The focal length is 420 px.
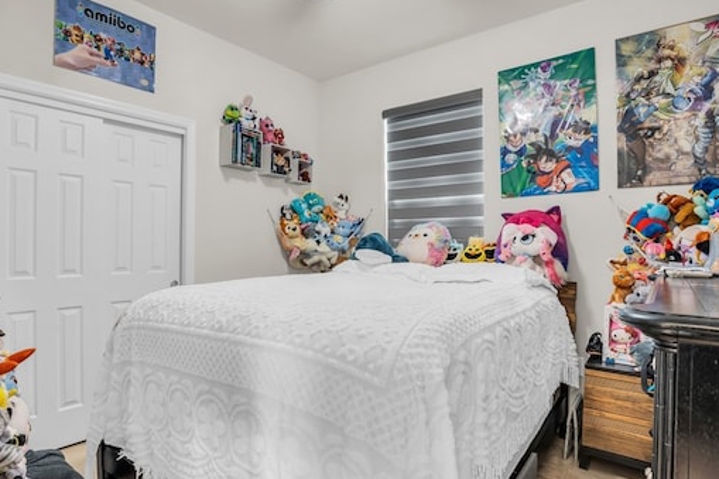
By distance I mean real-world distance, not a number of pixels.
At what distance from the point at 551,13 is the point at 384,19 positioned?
1.11 m

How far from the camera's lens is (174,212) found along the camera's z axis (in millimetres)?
2906

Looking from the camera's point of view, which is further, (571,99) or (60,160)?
(571,99)

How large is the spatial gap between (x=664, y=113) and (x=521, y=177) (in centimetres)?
82

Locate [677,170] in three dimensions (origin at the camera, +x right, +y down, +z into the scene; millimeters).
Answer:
(1778, -389, 2506)

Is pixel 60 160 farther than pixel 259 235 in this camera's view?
No

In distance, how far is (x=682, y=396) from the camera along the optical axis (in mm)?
874

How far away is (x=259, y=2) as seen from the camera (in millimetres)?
2694

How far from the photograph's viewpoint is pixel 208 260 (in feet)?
10.1

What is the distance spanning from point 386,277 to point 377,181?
136 cm

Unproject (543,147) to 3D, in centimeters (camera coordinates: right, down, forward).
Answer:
(122, -61, 292)

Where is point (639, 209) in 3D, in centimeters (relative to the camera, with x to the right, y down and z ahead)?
(155, -16, 247)

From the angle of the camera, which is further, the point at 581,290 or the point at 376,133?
the point at 376,133

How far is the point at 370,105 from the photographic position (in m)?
3.76

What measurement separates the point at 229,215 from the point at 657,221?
108 inches

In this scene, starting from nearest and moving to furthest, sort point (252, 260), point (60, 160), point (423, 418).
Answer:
point (423, 418), point (60, 160), point (252, 260)

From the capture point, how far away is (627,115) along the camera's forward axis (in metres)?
2.65

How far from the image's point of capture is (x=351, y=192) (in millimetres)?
3855

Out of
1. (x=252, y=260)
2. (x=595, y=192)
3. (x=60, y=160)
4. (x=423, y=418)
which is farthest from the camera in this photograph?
(x=252, y=260)

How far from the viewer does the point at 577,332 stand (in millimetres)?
2762

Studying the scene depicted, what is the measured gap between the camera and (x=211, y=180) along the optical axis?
3.09 metres

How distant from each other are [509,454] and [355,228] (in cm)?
249

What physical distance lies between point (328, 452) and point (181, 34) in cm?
296
